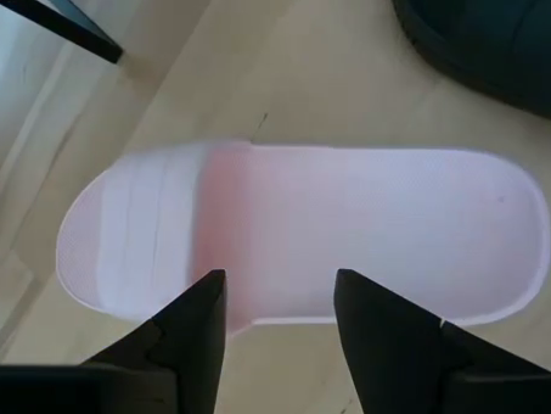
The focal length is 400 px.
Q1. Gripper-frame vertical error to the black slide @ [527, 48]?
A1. up by 6.5 centimetres

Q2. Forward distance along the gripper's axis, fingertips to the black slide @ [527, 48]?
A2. 5.6 centimetres

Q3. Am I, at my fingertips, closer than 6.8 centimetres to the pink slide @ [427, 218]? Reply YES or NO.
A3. NO

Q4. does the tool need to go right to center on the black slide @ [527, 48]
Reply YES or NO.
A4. YES

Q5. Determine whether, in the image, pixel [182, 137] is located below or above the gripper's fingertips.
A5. above

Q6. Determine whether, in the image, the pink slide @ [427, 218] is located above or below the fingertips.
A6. above

